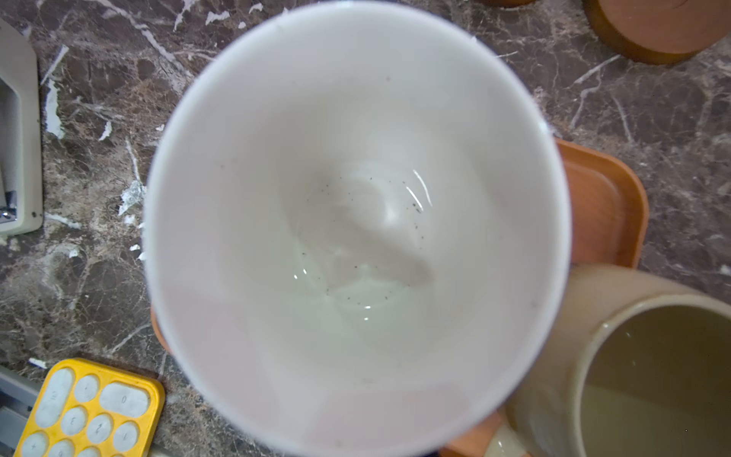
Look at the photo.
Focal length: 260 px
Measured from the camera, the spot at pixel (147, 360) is 8 in away.
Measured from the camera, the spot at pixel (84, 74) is 8 in away.
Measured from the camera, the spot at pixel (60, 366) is 7 in away.
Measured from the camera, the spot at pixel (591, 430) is 5 in away.
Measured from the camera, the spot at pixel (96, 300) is 8 in away.
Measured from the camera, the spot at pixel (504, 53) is 8 in away.
